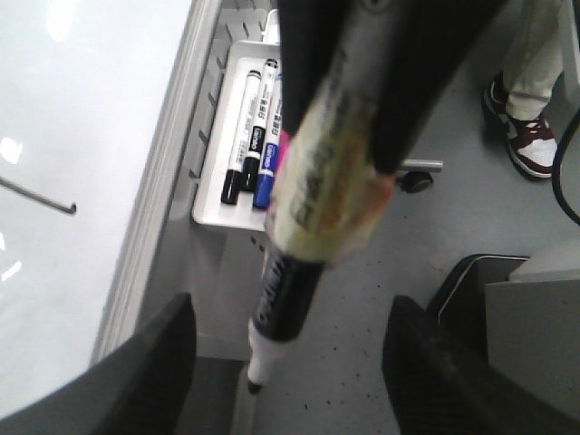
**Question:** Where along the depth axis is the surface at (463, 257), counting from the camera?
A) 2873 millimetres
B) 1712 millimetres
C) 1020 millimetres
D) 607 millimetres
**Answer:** C

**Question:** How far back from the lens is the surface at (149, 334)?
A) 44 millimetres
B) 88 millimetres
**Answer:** B

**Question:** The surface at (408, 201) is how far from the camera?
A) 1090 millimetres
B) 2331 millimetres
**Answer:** A

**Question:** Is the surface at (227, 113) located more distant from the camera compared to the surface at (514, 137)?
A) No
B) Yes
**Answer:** A

